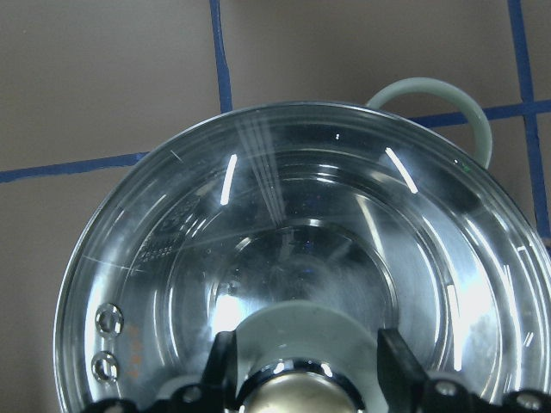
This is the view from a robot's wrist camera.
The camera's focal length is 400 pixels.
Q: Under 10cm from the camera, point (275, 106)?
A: No
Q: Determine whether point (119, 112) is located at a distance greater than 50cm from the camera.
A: No
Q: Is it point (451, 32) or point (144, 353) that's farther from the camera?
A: Point (451, 32)
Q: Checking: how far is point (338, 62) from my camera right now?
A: About 32.5cm
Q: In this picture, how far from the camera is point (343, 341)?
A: About 15.6cm
